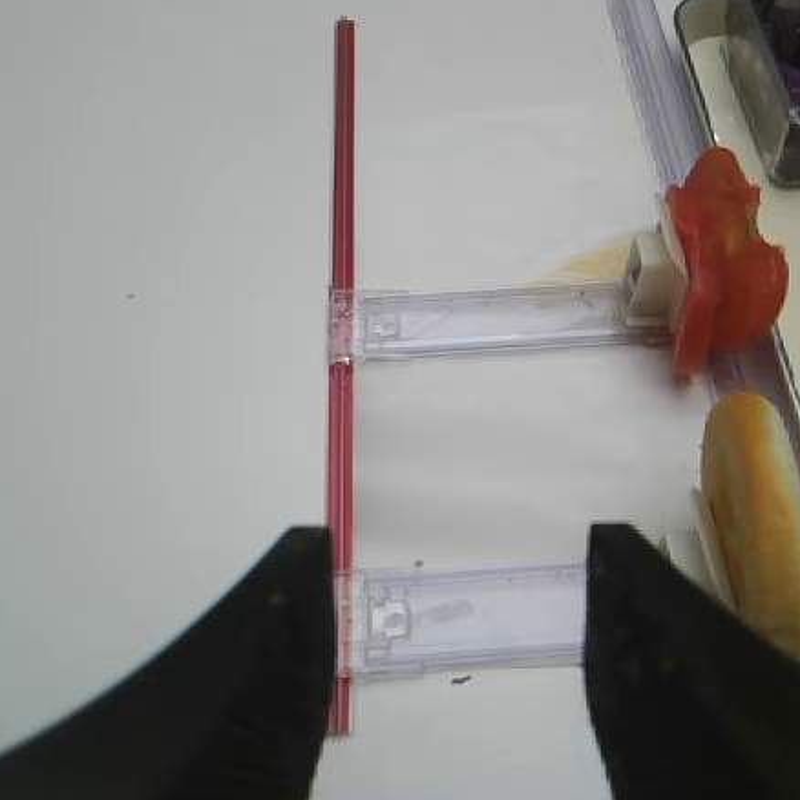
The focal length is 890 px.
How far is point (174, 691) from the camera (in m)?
0.077
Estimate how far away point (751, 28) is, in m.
0.465
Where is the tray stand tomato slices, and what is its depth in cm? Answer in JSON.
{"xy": [726, 260], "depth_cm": 36.6}
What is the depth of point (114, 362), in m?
0.402
